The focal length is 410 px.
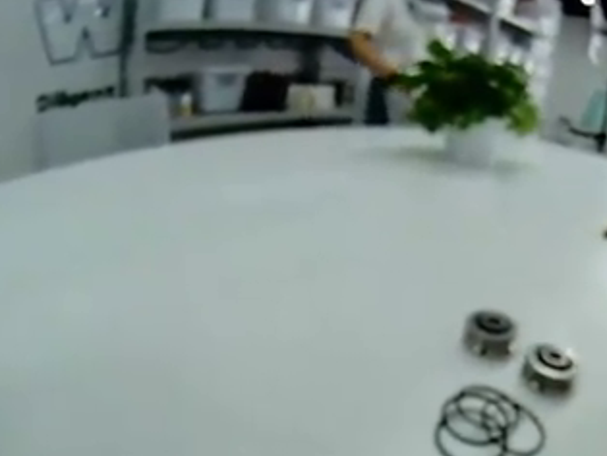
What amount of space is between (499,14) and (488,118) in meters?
2.970

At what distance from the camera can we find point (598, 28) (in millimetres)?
1600

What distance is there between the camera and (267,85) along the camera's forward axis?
8.207 ft

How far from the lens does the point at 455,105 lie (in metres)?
0.879

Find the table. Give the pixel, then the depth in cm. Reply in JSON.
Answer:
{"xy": [231, 259], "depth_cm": 42.6}

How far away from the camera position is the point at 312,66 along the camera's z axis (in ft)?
9.736

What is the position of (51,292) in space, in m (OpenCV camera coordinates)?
(-0.264, 0.054, 0.365)

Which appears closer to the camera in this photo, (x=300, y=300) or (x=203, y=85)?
(x=300, y=300)

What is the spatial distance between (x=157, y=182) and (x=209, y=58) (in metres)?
2.161

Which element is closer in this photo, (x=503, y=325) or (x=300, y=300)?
(x=503, y=325)

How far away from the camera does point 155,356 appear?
277mm

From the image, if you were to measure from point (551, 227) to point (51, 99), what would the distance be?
103.90 inches

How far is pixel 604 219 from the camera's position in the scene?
0.607m

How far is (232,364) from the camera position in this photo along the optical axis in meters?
0.271

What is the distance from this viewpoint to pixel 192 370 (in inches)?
10.42

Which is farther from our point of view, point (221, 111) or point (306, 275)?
point (221, 111)

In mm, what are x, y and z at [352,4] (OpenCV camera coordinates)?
(247, -1440, 2352)

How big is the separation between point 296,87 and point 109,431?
2580 mm
